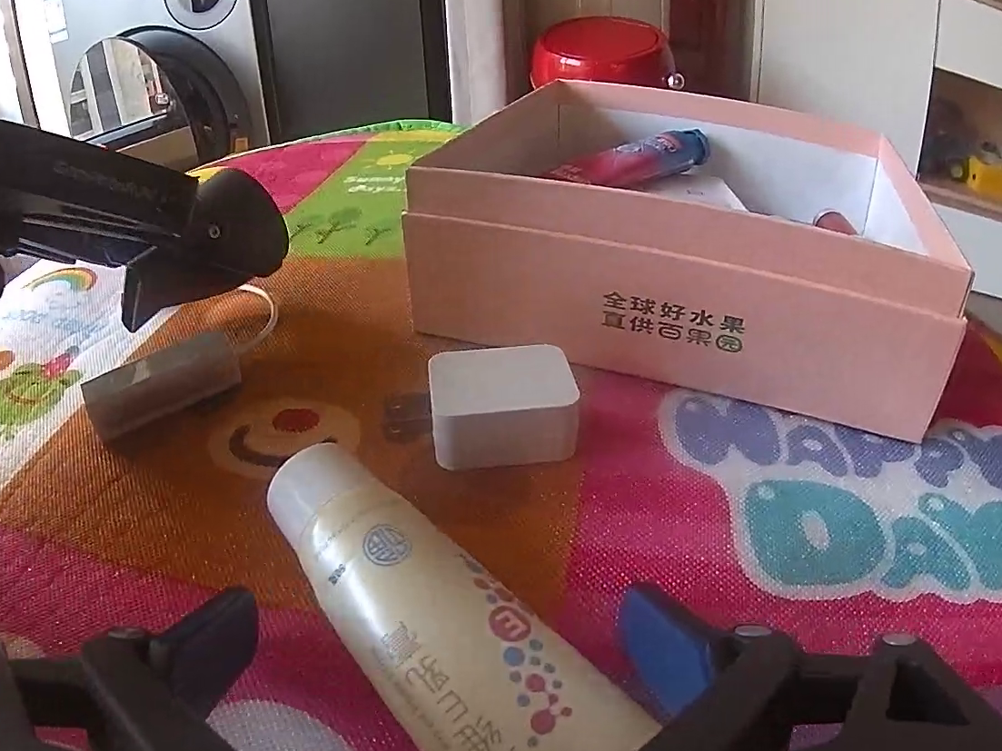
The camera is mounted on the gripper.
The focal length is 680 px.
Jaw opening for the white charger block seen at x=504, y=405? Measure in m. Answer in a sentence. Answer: To fit around the white charger block seen at x=504, y=405, the fingers should spread 0.042 meters.
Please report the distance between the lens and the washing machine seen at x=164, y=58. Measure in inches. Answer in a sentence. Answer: The depth of the washing machine seen at x=164, y=58 is 42.6 inches.
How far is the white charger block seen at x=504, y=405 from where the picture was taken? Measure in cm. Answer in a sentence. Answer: The white charger block seen at x=504, y=405 has a depth from the camera of 19.2 centimeters.
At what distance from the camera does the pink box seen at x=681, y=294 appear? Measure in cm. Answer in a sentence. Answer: Measured from the camera, the pink box seen at x=681, y=294 is 20.5 centimeters away.
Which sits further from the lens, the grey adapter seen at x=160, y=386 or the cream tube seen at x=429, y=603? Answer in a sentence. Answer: Comparing the cream tube seen at x=429, y=603 with the grey adapter seen at x=160, y=386, the object at greater depth is the grey adapter.
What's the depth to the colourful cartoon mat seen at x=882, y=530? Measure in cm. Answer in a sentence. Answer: Measured from the camera, the colourful cartoon mat seen at x=882, y=530 is 17.0 centimeters away.
